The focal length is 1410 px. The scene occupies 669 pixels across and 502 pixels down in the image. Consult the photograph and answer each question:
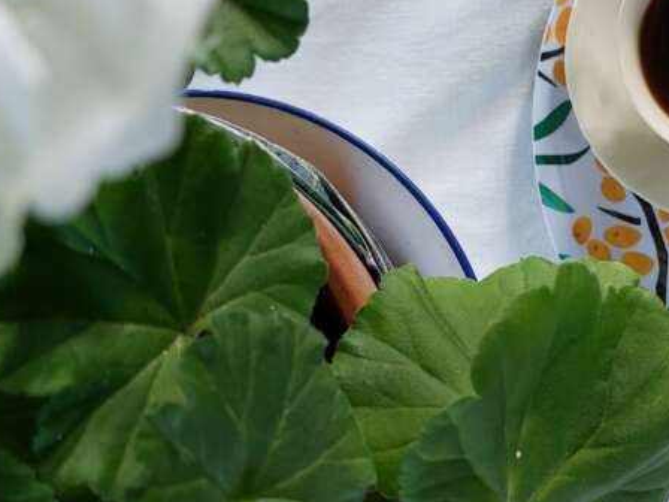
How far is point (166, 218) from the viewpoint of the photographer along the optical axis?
0.37 metres

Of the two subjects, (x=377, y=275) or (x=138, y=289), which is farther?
(x=377, y=275)

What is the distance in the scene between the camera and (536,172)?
71 centimetres

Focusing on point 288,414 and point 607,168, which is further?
point 607,168

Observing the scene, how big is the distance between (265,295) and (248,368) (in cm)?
4

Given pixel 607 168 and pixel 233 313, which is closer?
pixel 233 313

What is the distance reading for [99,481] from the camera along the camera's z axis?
343mm

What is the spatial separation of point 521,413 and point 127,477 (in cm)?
12

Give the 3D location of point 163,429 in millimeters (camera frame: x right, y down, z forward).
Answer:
(-38, 40, 318)

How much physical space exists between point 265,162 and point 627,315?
117 millimetres

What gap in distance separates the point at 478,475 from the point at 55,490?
116 millimetres

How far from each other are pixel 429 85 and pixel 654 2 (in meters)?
0.12

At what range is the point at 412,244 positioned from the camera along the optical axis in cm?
55

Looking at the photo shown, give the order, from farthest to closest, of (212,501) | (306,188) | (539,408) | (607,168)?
(607,168)
(306,188)
(539,408)
(212,501)

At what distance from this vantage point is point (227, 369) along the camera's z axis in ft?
1.09

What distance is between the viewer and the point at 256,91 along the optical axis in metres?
0.73

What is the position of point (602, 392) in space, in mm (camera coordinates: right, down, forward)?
(80, 42, 416)

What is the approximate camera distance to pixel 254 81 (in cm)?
73

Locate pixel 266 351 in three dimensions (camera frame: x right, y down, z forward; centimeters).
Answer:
(-2, 2, 33)

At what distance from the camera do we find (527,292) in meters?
0.39

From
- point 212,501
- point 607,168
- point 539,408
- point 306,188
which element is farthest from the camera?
point 607,168

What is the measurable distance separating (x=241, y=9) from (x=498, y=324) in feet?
0.36

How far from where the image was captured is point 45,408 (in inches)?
13.5
